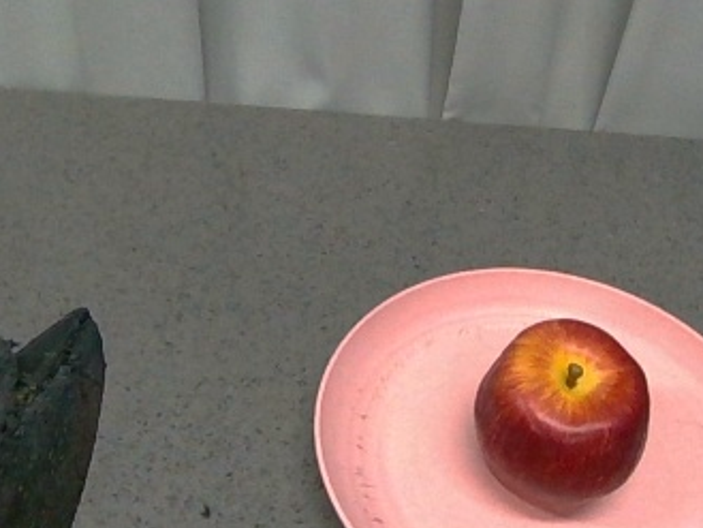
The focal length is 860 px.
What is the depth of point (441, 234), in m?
0.590
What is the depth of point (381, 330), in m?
0.471
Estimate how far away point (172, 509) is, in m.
0.398
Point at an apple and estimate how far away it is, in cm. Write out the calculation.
Location: (565, 402)
Edges: (499, 480), (627, 351)
Size in pixels = √((627 - 499)² + (480 - 351)²) = 182 px
True size ≈ 8.2 cm
Distance from the camera = focal length × true size / size in pixels = 860 × 8.2 / 182 = 38.7 cm
